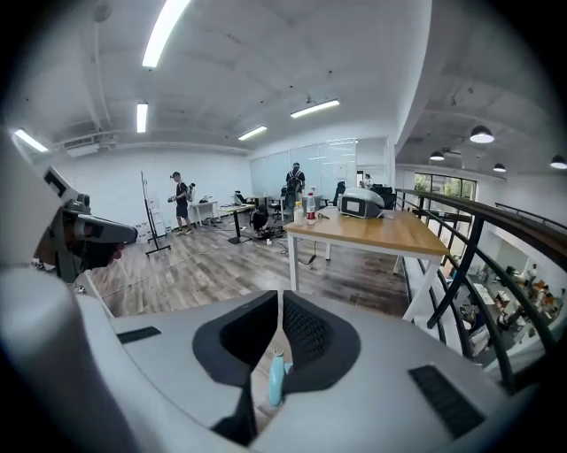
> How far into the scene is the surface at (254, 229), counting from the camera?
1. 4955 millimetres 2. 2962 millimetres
2
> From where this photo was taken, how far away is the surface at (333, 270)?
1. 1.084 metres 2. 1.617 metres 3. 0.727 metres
2
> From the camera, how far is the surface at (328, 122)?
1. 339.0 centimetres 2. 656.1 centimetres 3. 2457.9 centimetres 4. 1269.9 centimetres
1
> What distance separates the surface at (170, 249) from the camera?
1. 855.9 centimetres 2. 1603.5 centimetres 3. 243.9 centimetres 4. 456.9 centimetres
3
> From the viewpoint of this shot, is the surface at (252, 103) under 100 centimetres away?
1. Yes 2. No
2
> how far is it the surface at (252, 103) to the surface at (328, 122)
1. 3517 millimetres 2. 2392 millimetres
2
